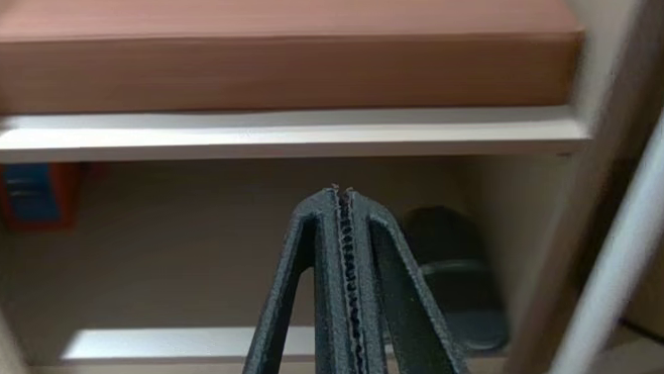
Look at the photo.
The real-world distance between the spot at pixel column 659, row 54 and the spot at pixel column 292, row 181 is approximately 63.1 cm.
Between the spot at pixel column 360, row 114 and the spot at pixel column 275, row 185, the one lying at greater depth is the spot at pixel column 275, row 185.
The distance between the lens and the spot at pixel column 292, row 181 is 112.9 cm.
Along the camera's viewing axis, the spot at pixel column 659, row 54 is 62.5 cm out.
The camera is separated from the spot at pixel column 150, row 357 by 86.7 cm.
